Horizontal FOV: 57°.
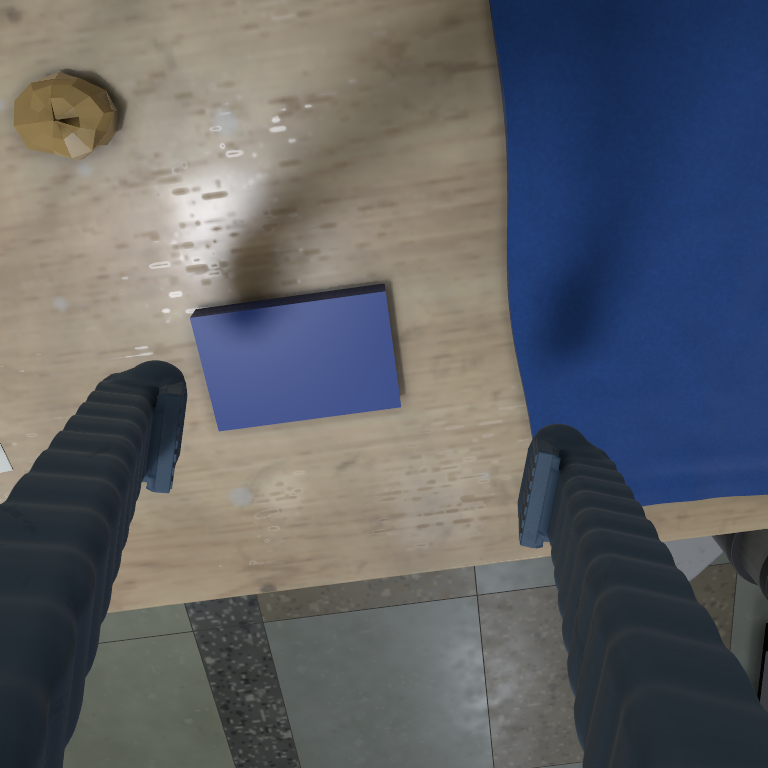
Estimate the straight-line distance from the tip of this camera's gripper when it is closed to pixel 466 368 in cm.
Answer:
14.9

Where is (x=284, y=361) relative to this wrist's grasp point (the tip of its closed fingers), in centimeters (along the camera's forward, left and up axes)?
(10.8, 4.5, 4.1)

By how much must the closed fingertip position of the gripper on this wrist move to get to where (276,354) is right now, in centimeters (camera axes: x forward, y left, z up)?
(10.6, 4.9, 4.5)

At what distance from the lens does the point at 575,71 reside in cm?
36.3

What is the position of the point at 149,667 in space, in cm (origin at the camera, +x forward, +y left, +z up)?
(167.4, 55.1, -66.6)

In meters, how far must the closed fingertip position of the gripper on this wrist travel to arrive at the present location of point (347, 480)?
0.16

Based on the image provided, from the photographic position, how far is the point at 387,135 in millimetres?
376

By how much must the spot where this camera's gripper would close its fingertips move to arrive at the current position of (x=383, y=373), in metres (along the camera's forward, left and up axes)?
(0.113, -0.012, 0.034)

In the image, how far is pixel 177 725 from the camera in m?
1.75

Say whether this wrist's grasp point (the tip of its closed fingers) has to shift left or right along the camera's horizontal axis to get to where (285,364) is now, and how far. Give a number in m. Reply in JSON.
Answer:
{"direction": "left", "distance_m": 0.045}

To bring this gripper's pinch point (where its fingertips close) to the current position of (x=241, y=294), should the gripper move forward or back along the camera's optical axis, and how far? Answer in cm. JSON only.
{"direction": "forward", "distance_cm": 10.7}

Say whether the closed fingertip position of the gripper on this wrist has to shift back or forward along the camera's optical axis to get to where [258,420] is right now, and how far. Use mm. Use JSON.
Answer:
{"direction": "forward", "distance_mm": 122}

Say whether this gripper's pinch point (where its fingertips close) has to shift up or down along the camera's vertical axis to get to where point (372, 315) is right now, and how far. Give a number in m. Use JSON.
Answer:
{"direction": "up", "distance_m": 0.066}

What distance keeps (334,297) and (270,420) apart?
3.35 inches

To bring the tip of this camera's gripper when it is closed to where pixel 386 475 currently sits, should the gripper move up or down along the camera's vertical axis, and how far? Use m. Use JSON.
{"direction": "down", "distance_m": 0.031}

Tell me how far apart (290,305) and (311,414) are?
2.69 inches

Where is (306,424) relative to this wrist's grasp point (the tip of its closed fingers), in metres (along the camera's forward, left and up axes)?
(0.142, 0.036, 0.002)

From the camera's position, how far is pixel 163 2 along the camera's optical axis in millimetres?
347

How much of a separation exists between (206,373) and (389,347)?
0.349 ft

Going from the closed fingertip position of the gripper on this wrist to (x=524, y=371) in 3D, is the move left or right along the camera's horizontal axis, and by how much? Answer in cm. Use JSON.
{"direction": "right", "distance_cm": 9.6}
